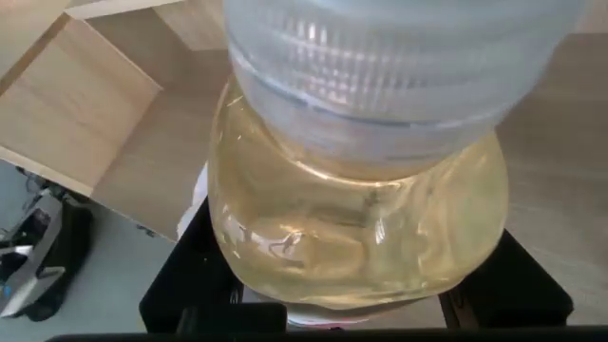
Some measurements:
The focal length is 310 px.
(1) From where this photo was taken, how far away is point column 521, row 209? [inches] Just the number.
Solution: 13.7
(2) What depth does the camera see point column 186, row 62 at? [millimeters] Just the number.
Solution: 852
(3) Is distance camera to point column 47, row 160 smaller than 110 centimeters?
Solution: Yes.
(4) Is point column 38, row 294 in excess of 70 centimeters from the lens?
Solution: Yes.
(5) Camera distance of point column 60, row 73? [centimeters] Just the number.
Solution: 65.8
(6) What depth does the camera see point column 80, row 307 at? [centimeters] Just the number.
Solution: 155.4
